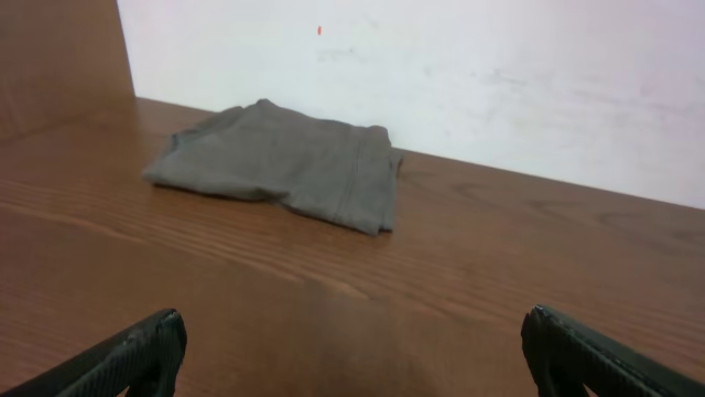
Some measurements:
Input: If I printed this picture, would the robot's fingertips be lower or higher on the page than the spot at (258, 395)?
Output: In the picture, the robot's fingertips appear higher than the spot at (258, 395).
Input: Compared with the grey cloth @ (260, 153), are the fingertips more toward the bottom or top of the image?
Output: The fingertips are closer to the bottom edge than the grey cloth @ (260, 153).
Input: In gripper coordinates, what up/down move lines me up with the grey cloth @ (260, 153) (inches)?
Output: The gripper should go 3.4 in down.
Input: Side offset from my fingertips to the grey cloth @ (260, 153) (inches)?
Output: 5.1 in left, roughly.
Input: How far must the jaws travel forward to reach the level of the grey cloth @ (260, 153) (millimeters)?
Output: About 395 mm, forward only.
